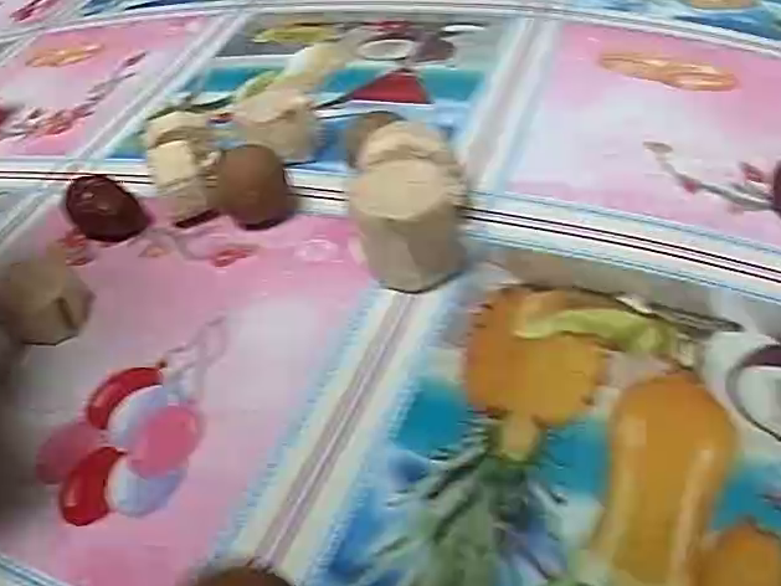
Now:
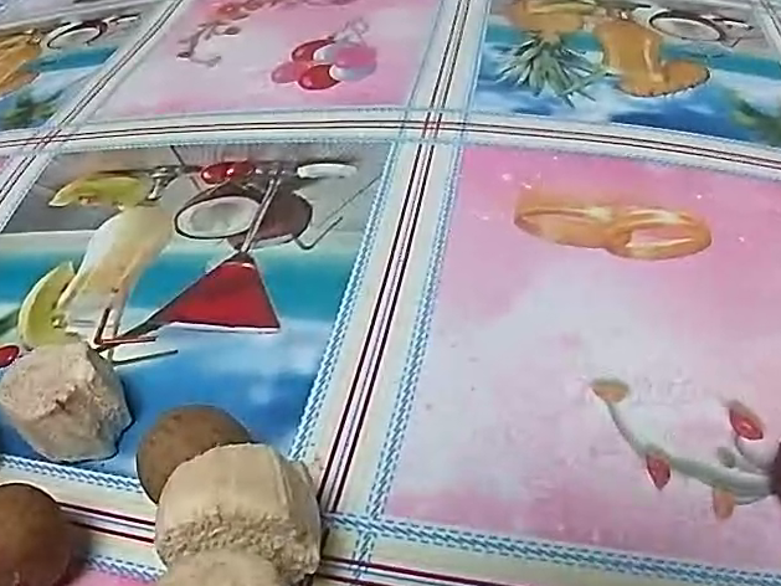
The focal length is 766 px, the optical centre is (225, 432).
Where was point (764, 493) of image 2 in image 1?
[766, 208]
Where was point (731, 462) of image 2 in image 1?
[742, 190]
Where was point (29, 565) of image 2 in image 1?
[263, 190]
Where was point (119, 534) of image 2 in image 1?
[321, 197]
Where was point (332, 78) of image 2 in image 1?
out of view
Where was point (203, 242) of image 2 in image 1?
[376, 61]
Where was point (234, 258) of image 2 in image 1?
[399, 70]
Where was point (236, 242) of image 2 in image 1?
[400, 62]
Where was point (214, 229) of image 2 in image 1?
[384, 55]
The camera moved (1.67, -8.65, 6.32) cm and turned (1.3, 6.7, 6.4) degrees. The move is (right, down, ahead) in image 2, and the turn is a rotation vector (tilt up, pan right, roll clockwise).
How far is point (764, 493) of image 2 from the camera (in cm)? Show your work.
Match in image 1: (766, 208)
Lens distortion: too large to triangulate
Depth ≈ 12.4 cm
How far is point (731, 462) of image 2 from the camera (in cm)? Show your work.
Match in image 1: (742, 190)
Lens distortion: too large to triangulate
Depth ≈ 13.0 cm
